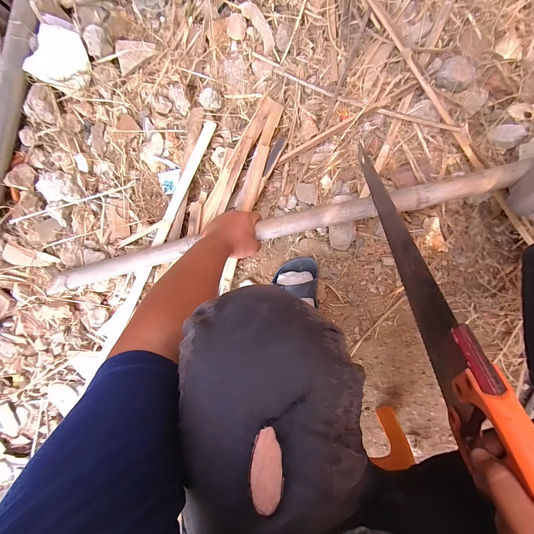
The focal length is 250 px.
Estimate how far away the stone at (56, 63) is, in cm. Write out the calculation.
Opposite edges: (26, 58), (88, 84)
True size: about 13.8 cm
Size in pixels = sqrt((88 - 26)^2 + (84 - 58)^2) = 67 px
Distance = focal length * true size / size in pixels = 250 * 13.8 / 67 = 51.5 cm
